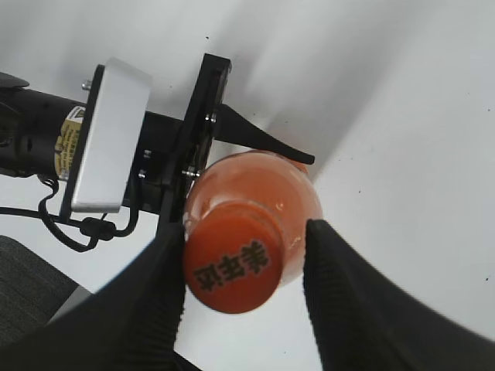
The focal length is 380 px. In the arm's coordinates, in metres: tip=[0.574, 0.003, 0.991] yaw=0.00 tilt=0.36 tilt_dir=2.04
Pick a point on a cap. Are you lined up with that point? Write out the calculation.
Cap: pixel (232, 267)
Going straight down, the gripper lands at: (245, 250)
Gap right in the image: about -0.001 m
Gap up in the image: about 0.000 m
Image right, in the arm's axes = (cos(yaw), sin(yaw)) = (cos(0.00), sin(0.00)) = (1.000, 0.000)
Image up, in the arm's axes = (-sin(yaw), cos(yaw)) = (0.000, 1.000)
Move = gap right * image right + gap up * image up = -0.001 * (1.000, 0.000) + 0.000 * (0.000, 1.000) = (-0.001, 0.000) m
New position = tip + move = (0.574, 0.003) + (-0.001, 0.000) = (0.573, 0.003) m
Length of the move = sqrt((-0.001)^2 + 0.000^2) = 0.001 m
Lined up (within 0.02 m)? 0.001 < 0.02, so yes
